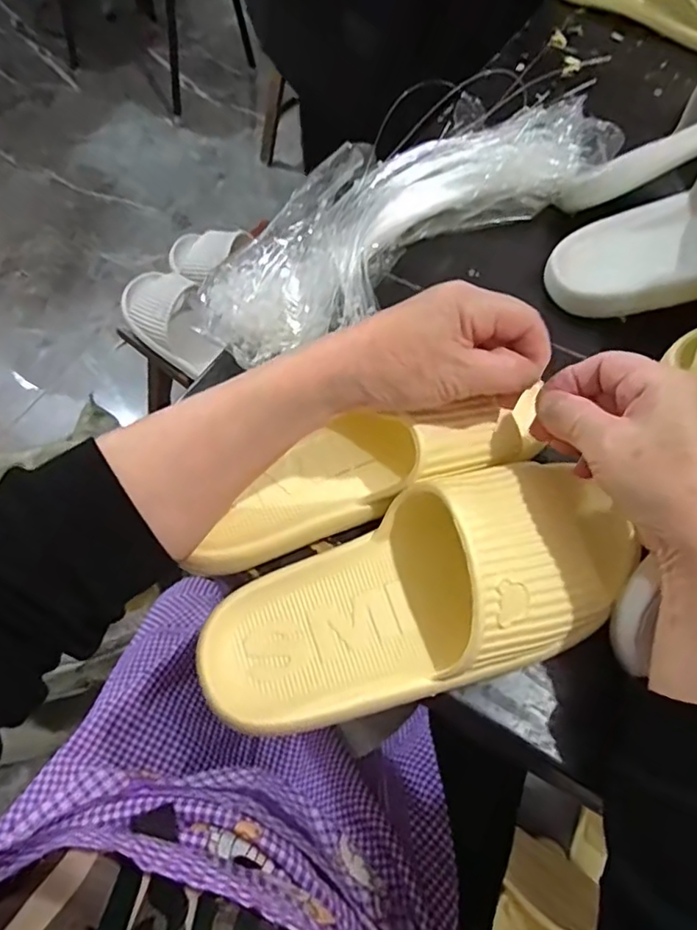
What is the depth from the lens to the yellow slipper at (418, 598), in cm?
31.1
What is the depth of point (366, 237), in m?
0.430
